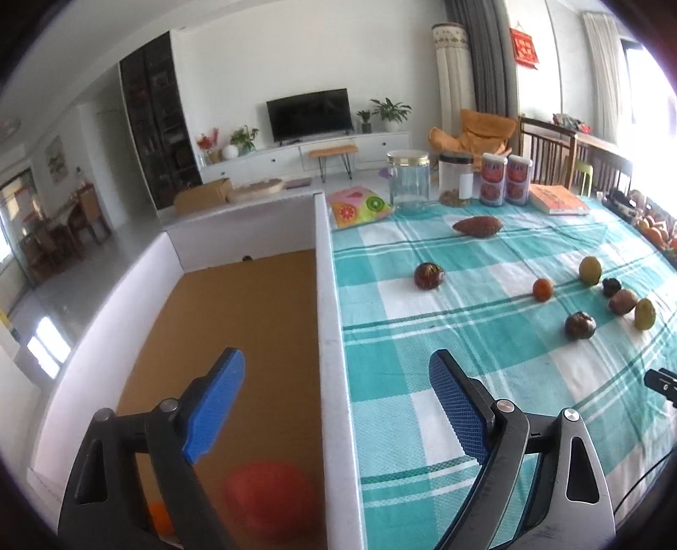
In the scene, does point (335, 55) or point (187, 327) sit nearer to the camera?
point (187, 327)

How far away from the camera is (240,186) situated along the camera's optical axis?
8.649ft

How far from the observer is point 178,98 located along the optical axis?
195.9cm

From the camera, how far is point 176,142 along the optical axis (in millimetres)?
2267

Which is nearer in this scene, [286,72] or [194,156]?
[286,72]

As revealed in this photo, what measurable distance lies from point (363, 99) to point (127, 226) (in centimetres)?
361.0

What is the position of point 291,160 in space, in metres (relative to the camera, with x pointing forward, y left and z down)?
(2.519, 0.457, -1.256)

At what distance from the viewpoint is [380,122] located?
2.444 m

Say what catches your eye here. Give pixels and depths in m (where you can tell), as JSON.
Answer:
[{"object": "red apple", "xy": [269, 499], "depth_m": 0.151}, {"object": "book", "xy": [556, 199]}, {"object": "fruit-print pouch", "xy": [359, 205], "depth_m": 0.500}, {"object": "white box", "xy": [328, 339], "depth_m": 0.164}, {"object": "small orange", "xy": [160, 518]}]

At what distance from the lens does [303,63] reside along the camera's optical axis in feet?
6.729

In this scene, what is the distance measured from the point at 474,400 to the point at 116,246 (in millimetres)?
3631

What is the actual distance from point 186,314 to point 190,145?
286.4 centimetres

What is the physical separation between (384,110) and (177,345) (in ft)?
9.368

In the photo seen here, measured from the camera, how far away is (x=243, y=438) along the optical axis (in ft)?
0.654

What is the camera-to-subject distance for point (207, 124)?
2300mm

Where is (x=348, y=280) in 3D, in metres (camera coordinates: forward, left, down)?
(0.375, -0.020, 0.000)

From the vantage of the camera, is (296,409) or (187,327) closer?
(296,409)

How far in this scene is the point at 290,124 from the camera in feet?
7.930
